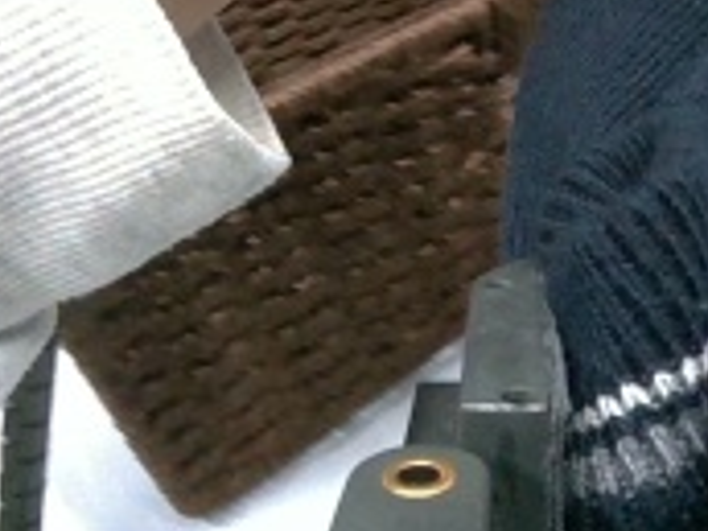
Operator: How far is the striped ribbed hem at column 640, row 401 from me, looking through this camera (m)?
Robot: 0.084 m
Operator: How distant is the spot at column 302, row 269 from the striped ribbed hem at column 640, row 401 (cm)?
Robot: 20.6 cm
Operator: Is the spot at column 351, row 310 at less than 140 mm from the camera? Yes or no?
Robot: No
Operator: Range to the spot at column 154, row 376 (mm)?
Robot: 274 mm
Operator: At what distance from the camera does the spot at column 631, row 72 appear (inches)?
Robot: 4.5 in
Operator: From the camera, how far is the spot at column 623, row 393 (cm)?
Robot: 8.5 cm
